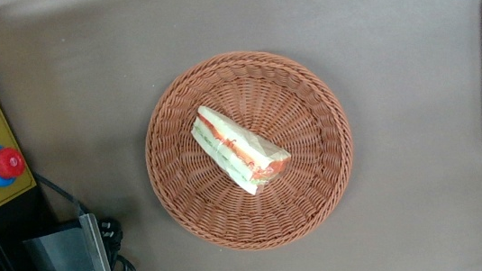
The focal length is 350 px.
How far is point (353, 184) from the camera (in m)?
0.571
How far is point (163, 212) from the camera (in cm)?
56.7
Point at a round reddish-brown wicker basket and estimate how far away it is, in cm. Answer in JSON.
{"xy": [268, 93], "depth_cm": 51.9}
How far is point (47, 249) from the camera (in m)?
0.512
